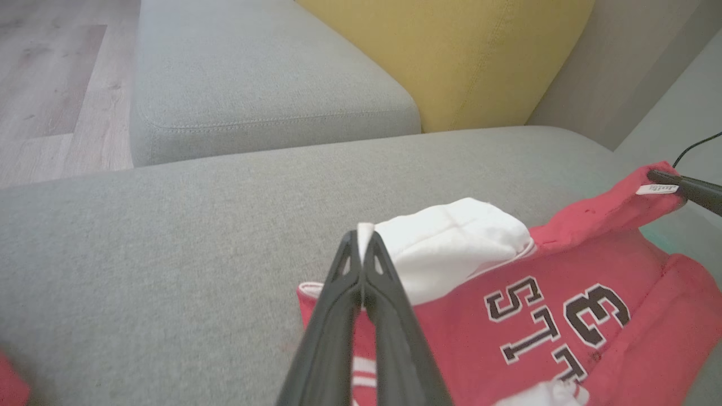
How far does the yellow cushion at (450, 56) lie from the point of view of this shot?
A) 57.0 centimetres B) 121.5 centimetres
A)
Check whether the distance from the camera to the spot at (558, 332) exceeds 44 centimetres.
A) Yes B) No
B)
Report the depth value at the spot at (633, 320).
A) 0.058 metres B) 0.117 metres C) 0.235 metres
C)
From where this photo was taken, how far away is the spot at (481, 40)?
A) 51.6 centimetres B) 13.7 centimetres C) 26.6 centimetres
A)
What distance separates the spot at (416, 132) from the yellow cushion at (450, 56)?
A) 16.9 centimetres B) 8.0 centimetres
A)
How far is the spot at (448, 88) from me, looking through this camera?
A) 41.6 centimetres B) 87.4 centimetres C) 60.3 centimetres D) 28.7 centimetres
C)
